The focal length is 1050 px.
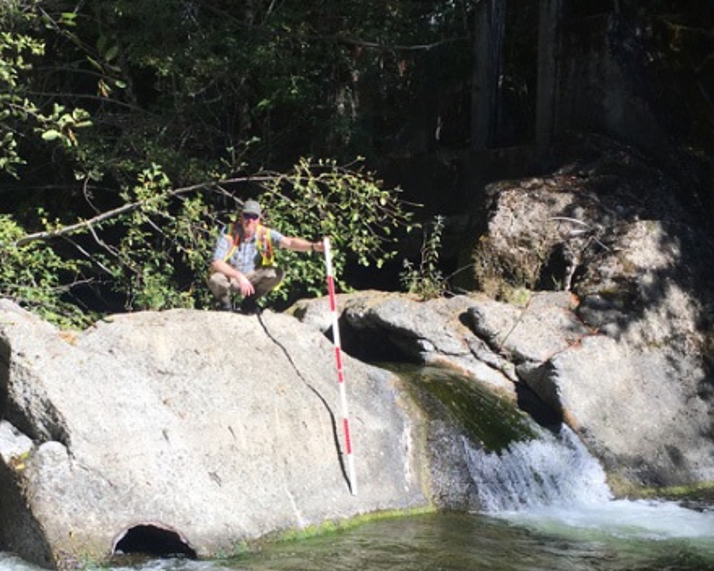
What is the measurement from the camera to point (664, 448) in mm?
10242

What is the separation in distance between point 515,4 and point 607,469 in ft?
26.7

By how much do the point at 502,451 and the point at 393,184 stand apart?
736 cm

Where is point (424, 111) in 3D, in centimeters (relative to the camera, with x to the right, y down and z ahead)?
(100, -264, 1667)

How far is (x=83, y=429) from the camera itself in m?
7.36

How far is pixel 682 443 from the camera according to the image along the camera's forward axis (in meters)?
10.4

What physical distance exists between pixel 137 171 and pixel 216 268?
463 cm

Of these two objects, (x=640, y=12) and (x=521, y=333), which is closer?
(x=521, y=333)

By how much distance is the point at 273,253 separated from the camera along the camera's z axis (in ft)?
33.2

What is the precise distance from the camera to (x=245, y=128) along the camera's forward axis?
1657 centimetres

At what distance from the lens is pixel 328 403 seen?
29.1 ft

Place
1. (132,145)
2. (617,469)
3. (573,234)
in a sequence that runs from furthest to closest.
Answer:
(132,145)
(573,234)
(617,469)

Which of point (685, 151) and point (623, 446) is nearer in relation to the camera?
point (623, 446)

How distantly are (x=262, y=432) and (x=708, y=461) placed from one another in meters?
4.63

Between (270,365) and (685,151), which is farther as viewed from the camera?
(685,151)

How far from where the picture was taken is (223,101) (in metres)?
16.5

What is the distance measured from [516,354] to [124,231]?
8.29 metres

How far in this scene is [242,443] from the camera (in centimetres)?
814

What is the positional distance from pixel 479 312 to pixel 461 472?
2.31 m

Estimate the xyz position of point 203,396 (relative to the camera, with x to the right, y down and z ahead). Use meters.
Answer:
(-1.21, 0.87, 8.19)

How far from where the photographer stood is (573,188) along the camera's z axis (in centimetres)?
1243

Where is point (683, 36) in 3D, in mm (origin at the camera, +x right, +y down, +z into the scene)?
(4169, -3168, 14493)

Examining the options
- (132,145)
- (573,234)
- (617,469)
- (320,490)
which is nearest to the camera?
(320,490)
